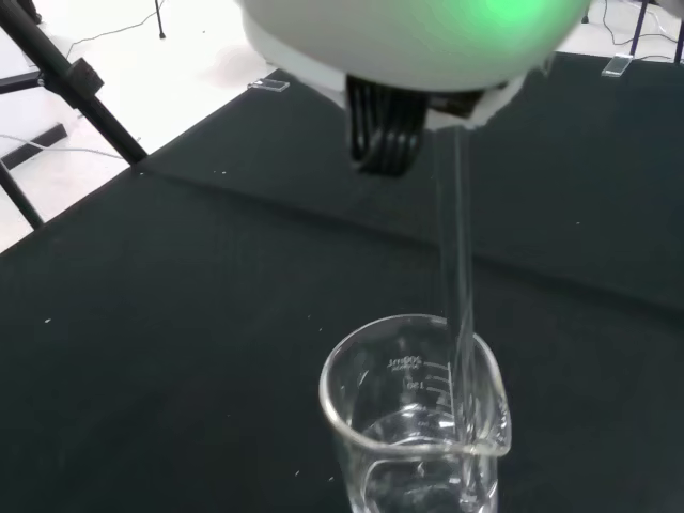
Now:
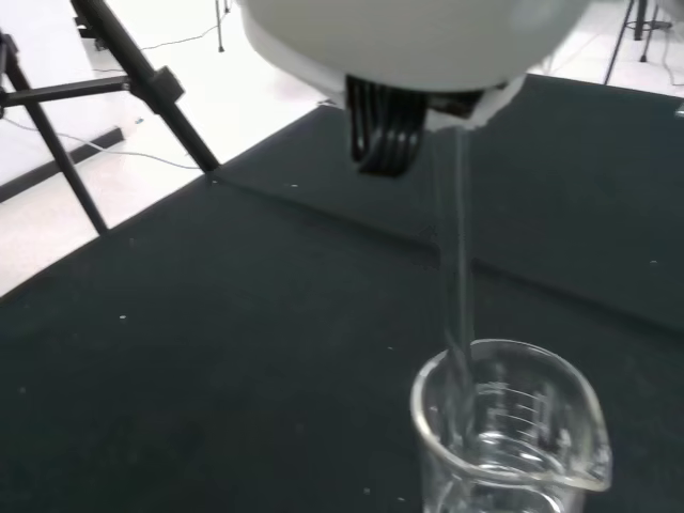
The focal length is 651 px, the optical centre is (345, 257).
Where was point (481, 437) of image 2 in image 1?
[401, 411]
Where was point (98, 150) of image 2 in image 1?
[40, 148]
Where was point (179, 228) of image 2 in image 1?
[105, 224]
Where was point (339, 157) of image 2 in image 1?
[268, 140]
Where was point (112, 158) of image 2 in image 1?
[57, 156]
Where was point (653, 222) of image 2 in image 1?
[576, 184]
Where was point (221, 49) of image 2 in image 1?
[162, 36]
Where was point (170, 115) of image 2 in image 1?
[89, 109]
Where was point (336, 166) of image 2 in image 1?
[265, 149]
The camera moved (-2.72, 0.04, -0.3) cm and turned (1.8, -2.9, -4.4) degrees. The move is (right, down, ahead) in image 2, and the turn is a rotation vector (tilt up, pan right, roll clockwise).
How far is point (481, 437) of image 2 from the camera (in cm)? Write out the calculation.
In image 1: (401, 411)
Lens distortion: small
Without the rotation = (401, 411) rotated by (-1.8, 2.9, 4.4) degrees = (422, 439)
Disparity in x = 422 - 481 = -59 px
Pixels from centre = 422 - 345 = 77 px
Depth = (focal length * move right - pixels from centre * move ahead) / disparity = (651 * (-2.72) - 77 * (-0.3)) / (-59) = (-1770.72 - (-23.1)) / (-59) = -1747.62 / (-59) = 29.6 cm
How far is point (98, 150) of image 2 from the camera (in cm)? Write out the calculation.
In image 1: (40, 148)
Lens distortion: small
Without the rotation = (40, 148) rotated by (-1.8, 2.9, 4.4) degrees = (89, 150)
Disparity in x = 89 - 98 = -9 px, too small to triangulate
Estimated depth ~ 227.5 cm
